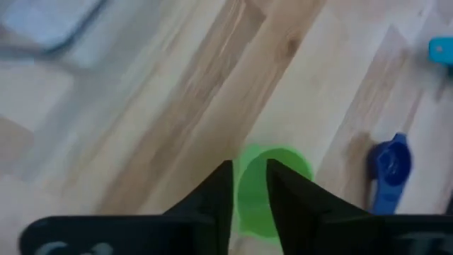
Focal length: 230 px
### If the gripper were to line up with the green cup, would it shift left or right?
right

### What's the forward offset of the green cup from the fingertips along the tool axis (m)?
0.054

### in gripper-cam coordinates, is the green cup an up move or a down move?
down

